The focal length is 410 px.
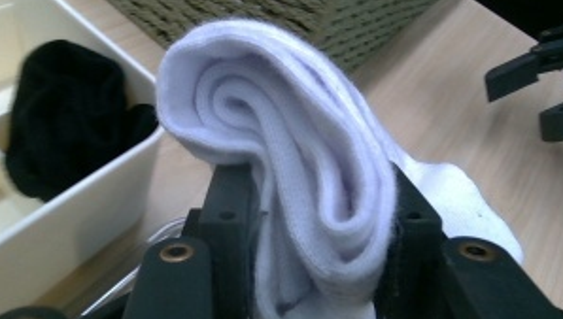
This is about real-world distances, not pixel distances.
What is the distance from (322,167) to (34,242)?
0.11m

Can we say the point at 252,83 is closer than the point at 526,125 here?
Yes

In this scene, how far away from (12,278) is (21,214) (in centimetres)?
6.6

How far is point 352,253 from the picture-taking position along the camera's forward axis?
78mm

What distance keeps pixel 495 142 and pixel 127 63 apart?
0.31m

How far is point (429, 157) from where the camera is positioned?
12.47 inches

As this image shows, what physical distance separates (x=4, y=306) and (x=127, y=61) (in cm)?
11.0

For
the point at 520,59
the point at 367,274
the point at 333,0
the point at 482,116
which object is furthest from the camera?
the point at 482,116

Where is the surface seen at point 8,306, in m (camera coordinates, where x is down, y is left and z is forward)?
(0.058, 0.108, 0.157)

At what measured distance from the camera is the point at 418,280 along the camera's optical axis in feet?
0.25

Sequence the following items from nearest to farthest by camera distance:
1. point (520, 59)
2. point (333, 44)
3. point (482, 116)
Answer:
point (333, 44) → point (520, 59) → point (482, 116)

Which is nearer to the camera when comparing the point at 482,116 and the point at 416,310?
the point at 416,310

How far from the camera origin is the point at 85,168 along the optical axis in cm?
15.6

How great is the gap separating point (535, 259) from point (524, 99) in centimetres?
18.6

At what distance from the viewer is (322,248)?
0.08m

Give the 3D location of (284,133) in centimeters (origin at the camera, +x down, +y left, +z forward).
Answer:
(-0.6, -0.1, 8.7)

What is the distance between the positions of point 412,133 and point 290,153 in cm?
26.2

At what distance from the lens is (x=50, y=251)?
5.97 inches

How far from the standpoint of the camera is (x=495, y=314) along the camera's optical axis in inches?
2.23

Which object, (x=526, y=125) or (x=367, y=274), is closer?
(x=367, y=274)

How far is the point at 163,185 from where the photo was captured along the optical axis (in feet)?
0.77

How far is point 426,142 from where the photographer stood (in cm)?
32.5

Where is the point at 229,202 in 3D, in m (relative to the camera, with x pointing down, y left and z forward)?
(0.009, 0.010, 0.080)
